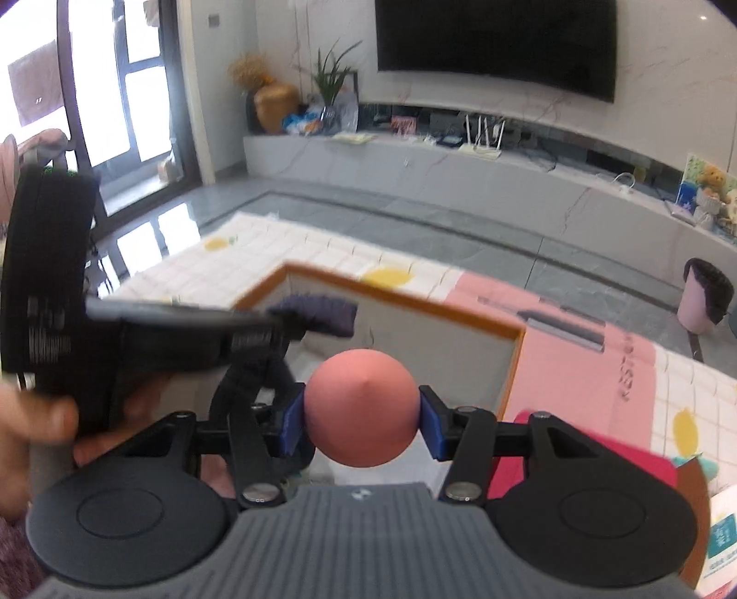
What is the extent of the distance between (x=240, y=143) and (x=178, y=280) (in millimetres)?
2199

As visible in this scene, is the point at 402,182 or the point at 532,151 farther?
the point at 402,182

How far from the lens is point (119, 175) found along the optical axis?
2.349 meters

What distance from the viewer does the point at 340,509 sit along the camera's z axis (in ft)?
0.183

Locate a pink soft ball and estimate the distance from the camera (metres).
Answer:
(362, 408), 0.125 metres

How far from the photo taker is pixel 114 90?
1962mm

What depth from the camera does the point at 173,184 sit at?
6.832 feet

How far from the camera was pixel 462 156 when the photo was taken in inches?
55.51

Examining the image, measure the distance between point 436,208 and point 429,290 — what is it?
1.314 meters

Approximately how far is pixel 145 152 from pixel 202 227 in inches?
71.63

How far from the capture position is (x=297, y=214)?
166.2cm

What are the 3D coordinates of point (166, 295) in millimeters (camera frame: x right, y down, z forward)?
(-298, -23, 462)

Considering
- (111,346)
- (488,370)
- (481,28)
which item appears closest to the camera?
(111,346)

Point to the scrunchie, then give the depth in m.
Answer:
(323,316), 0.214 m

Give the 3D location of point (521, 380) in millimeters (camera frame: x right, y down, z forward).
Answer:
(160, 71, 319)

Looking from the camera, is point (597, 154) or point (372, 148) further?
point (372, 148)

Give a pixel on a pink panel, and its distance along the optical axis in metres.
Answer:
(590,378), 0.309 metres

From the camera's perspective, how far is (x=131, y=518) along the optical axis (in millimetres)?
44

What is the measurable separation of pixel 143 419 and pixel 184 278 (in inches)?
16.91

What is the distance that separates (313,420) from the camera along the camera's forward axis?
130 millimetres
